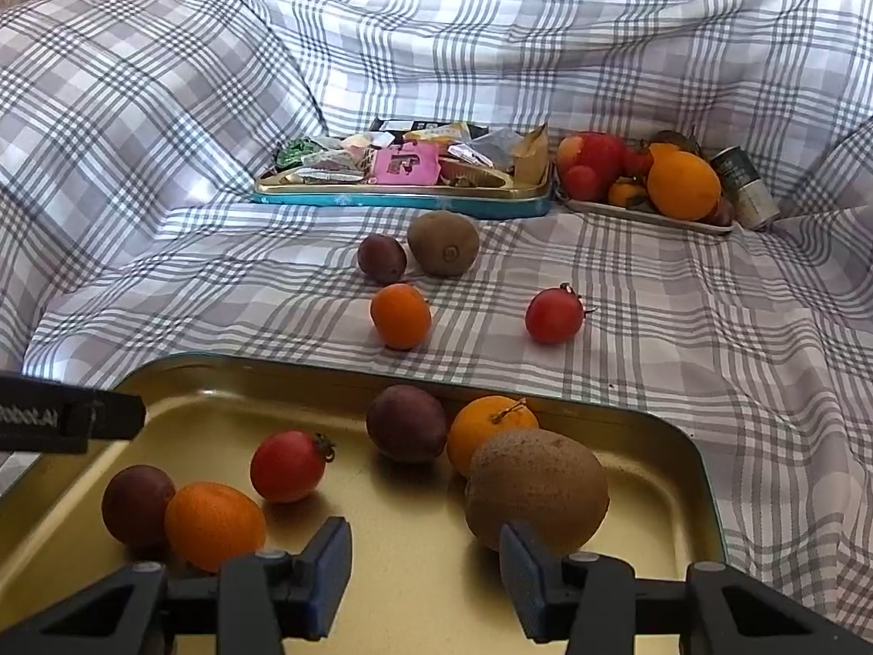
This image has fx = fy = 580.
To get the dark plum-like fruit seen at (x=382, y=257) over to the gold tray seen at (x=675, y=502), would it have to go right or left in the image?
right
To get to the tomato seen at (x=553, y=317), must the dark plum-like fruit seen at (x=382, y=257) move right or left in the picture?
right
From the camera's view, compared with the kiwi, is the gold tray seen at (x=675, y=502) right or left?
right
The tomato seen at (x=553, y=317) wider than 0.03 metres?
yes
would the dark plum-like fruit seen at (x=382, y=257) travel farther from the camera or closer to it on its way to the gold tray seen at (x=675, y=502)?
closer
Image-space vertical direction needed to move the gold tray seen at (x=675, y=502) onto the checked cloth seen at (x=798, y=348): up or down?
up
